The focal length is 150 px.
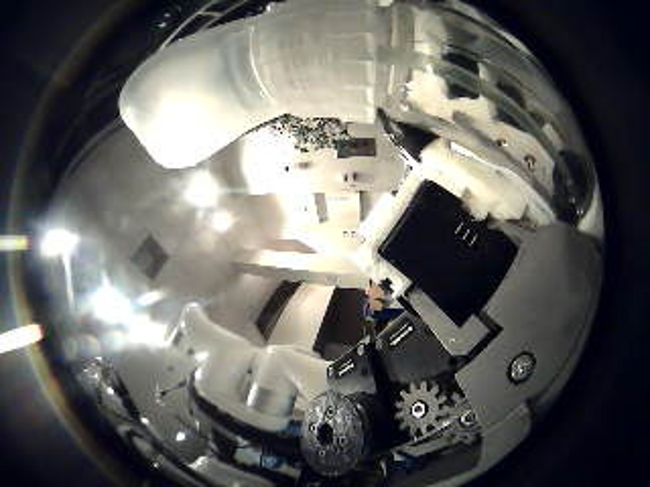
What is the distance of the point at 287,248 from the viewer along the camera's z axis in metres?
4.360

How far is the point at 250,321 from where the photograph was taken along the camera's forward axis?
393.8 centimetres

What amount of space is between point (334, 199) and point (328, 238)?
98.7cm

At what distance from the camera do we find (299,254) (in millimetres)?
3248

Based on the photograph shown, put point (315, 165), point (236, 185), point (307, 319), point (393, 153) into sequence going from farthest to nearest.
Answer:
point (307, 319)
point (236, 185)
point (315, 165)
point (393, 153)

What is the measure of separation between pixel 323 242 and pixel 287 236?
109.5 centimetres

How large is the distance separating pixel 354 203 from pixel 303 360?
11.120 feet

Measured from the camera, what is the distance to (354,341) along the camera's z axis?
3.442 metres

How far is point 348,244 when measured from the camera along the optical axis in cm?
373.6

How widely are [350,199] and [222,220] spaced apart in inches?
118.19

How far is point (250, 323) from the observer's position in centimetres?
388.9

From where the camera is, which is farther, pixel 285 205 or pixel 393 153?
pixel 285 205

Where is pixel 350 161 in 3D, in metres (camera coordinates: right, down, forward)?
(0.477, -1.370, 2.489)

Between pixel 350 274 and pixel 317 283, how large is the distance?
2.369 ft

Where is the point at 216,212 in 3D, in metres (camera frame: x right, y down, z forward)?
(-2.416, -0.617, 3.002)

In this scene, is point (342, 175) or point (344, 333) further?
point (344, 333)

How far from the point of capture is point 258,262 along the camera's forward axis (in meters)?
3.270

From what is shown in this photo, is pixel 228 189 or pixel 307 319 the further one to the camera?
pixel 307 319

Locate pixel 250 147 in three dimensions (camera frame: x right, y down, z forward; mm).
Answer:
(-1453, -1858, 2609)

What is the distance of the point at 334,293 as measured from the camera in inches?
186.13

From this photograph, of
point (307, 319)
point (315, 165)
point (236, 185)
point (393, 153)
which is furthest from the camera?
point (307, 319)

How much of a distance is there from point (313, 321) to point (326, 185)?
3541mm

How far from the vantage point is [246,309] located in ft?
12.589
